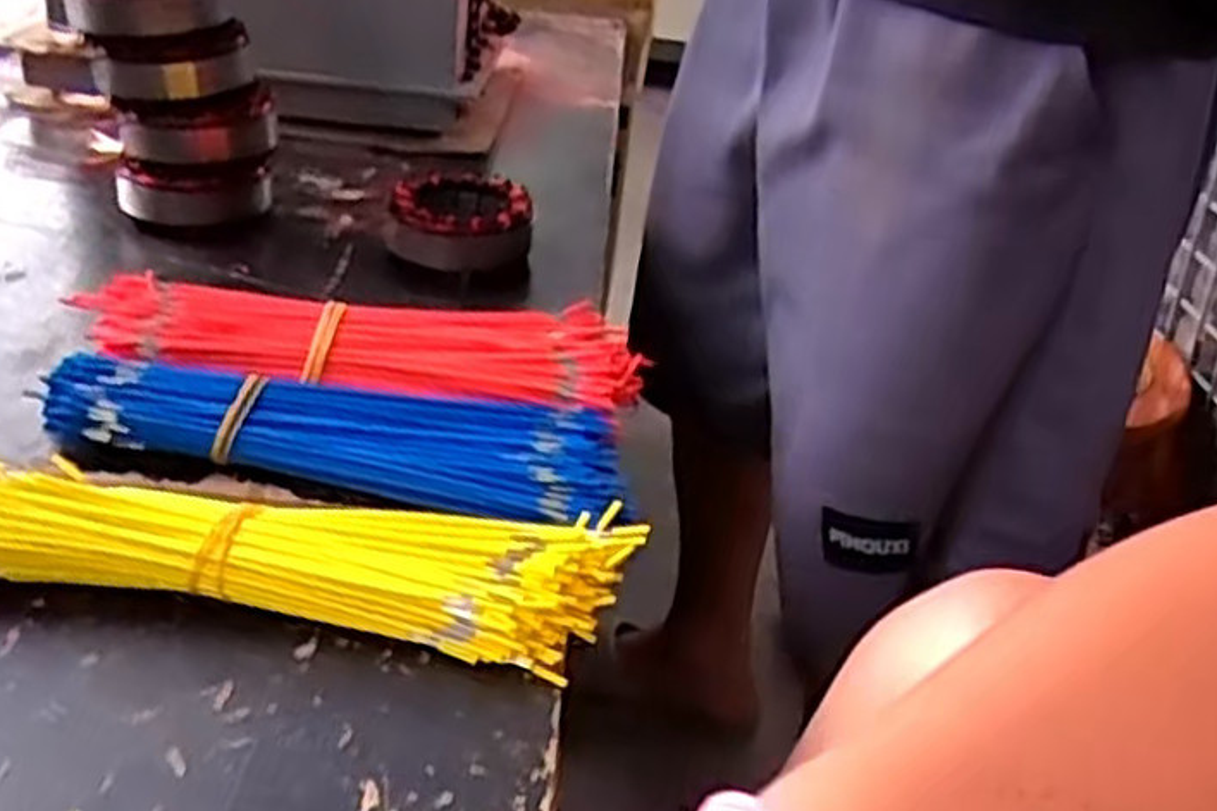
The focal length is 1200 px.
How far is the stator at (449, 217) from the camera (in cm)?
72.9
